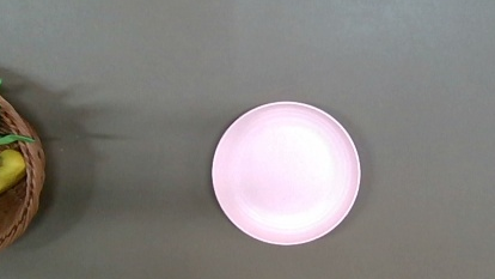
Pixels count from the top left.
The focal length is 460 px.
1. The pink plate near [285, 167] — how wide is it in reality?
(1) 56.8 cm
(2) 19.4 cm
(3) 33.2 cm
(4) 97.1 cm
2
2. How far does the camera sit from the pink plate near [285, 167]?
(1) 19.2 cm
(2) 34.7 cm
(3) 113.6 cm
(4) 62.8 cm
4
